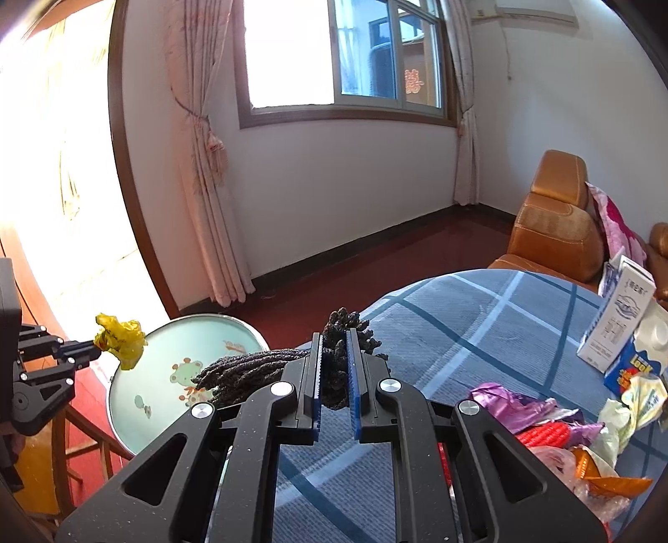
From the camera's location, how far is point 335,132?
124.2 cm

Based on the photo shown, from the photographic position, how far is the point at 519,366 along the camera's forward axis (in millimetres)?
207

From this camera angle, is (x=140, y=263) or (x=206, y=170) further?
(x=140, y=263)

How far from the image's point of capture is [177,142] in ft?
2.529

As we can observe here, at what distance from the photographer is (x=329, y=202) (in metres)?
1.416

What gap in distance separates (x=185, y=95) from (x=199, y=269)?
2.524 ft

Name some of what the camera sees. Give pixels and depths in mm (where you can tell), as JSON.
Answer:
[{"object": "basin", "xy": [138, 401], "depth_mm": 245}, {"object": "blue checked cloth", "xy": [480, 326], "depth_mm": 261}, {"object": "orange armchair", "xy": [551, 226]}]

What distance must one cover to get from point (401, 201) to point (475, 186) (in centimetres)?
96.4

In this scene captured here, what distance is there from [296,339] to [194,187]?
30.37 inches

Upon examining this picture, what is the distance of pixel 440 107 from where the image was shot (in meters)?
1.734

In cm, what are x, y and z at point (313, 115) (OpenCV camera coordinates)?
(-8.5, -80.1, 113.0)

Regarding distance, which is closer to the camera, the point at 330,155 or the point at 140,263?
the point at 330,155

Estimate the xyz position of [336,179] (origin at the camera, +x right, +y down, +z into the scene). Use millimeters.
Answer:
(33, -531, 1380)

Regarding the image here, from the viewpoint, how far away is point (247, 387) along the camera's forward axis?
112 mm

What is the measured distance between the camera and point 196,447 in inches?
1.85

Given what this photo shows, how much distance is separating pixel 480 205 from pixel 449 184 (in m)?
0.449

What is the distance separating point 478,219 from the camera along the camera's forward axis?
2.205 metres

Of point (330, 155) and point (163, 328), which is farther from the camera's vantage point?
point (330, 155)
